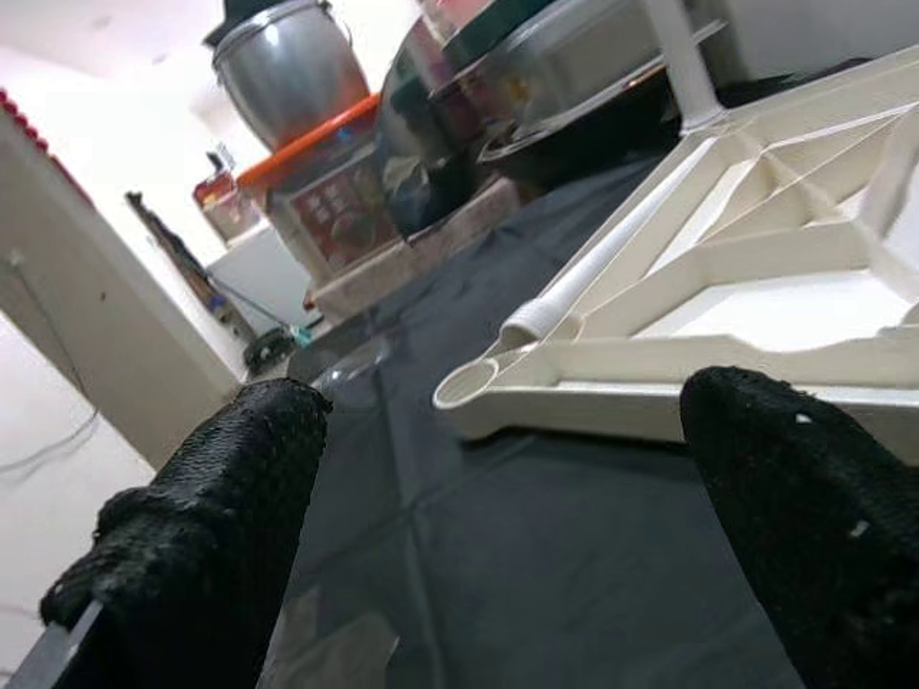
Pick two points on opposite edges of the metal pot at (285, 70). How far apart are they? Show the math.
Physical size ≈ 26.6 cm
Edge pixels: (233, 101), (344, 37)
Apparent size = √((344 − 233)² + (101 − 37)²) = 128 px
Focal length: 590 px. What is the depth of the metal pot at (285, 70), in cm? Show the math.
Depth = focal length × physical size ÷ apparent size = 590 × 26.6 ÷ 128 = 122.6 cm
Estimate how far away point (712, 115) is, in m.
0.663
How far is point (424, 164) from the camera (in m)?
1.216
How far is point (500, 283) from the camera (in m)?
0.677
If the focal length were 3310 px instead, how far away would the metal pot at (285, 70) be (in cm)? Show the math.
Depth = focal length × physical size ÷ apparent size = 3310 × 26.6 ÷ 128 = 687.9 cm
